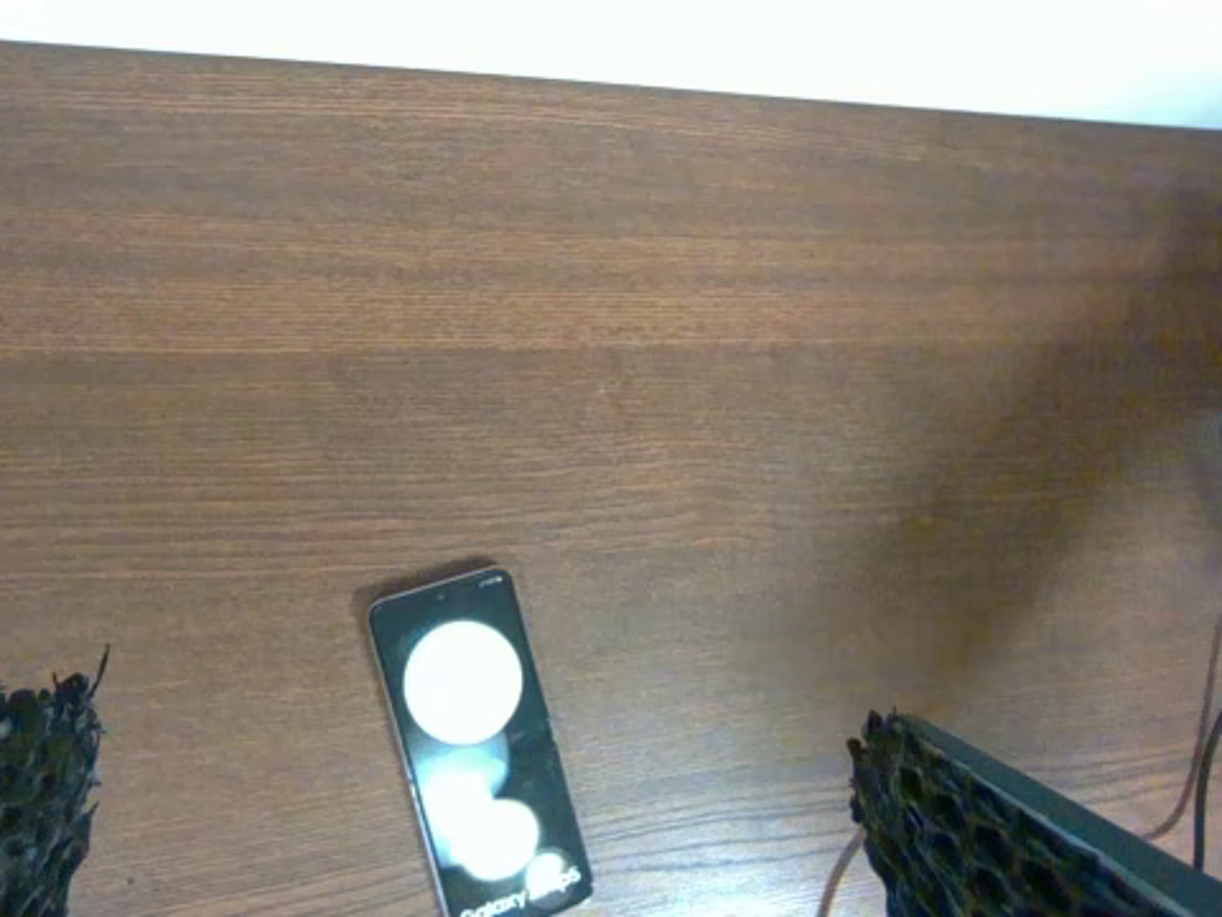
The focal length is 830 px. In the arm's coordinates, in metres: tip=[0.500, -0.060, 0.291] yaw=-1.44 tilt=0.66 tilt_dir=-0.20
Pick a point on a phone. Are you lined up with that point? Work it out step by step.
Phone: at (449, 627)
Going straight down, the gripper lands at: (332, 631)
Offset right in the image ~ 0.054 m
Offset up in the image ~ 0.002 m
Image right, in the arm's axes = (cos(yaw), sin(yaw)) = (cos(-1.44), sin(-1.44)) = (0.130, -0.991)
Image up, in the arm's axes = (-sin(yaw), cos(yaw)) = (0.991, 0.130)
Move = offset right * image right + offset up * image up = 0.054 * (0.130, -0.991) + 0.002 * (0.991, 0.130) = (0.009, -0.053) m
Target = tip + move = (0.500, -0.060) + (0.009, -0.053) = (0.509, -0.113) m
Length of the move = sqrt(0.009**2 + (-0.053)**2) = 0.054 m
Lined up (within 0.02 m)? 0.054 >= 0.02, so no
